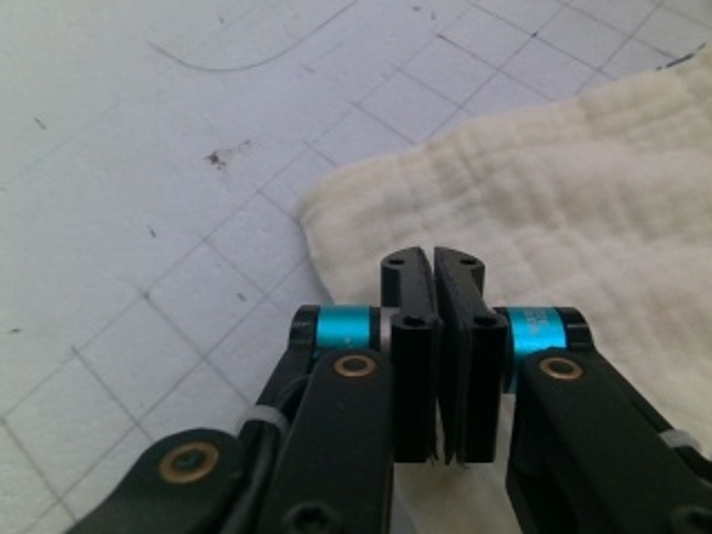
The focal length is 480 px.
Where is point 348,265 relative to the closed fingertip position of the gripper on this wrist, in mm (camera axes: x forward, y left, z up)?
(7, 18, 7)

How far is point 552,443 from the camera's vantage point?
5.9 centimetres

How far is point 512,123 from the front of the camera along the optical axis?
0.13m

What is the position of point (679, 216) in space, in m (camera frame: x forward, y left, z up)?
(0.106, -0.074, 0.011)

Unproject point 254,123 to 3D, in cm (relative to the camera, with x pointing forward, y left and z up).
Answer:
(14.4, 3.0, 4.2)

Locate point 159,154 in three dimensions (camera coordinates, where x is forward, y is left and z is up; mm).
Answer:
(141, 56, 32)

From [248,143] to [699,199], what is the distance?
118 millimetres

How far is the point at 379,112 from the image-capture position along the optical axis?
14.3 centimetres

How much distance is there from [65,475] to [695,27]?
0.22m

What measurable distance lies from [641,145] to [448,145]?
5.3 cm

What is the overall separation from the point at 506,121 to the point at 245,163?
0.07 meters

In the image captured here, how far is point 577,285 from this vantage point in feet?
0.31

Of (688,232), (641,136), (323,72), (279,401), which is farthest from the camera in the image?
(323,72)

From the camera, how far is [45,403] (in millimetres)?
111

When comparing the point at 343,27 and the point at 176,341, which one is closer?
the point at 176,341

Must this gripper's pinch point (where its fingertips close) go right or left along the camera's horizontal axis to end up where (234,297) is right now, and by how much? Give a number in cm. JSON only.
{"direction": "left", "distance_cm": 4.5}

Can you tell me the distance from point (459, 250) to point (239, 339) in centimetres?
5.5

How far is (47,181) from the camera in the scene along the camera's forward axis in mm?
139

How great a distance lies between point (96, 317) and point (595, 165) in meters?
0.13

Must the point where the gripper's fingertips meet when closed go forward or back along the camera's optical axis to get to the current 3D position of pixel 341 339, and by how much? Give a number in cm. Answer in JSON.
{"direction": "back", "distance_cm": 2.9}

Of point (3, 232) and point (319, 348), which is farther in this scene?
point (3, 232)

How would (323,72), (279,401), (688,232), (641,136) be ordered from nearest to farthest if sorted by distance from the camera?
(279,401)
(688,232)
(641,136)
(323,72)

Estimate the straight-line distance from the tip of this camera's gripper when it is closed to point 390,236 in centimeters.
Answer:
1.9

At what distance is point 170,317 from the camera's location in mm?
118

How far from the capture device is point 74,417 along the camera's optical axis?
109mm

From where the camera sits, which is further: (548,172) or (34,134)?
(34,134)

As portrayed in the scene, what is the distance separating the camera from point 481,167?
12.8cm
